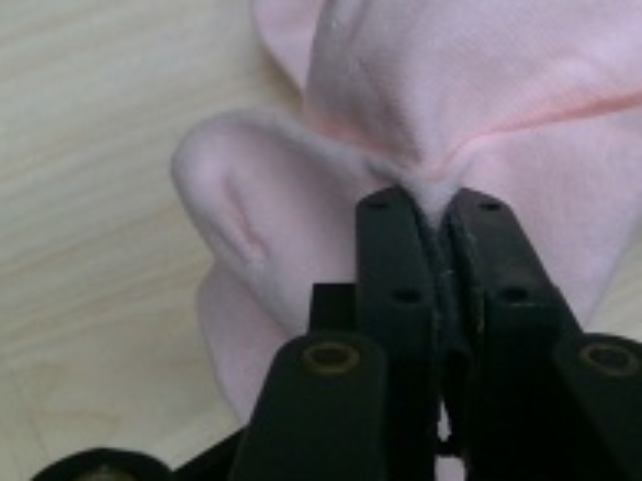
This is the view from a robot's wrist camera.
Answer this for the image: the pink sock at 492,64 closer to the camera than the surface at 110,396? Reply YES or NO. YES
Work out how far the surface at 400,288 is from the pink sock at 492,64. Straight line: 5.4 cm.
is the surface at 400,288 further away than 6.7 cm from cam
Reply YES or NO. YES
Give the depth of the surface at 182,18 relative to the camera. About 22.8 cm from the camera.
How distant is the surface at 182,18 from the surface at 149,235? Roughly 7.0 cm in a straight line.
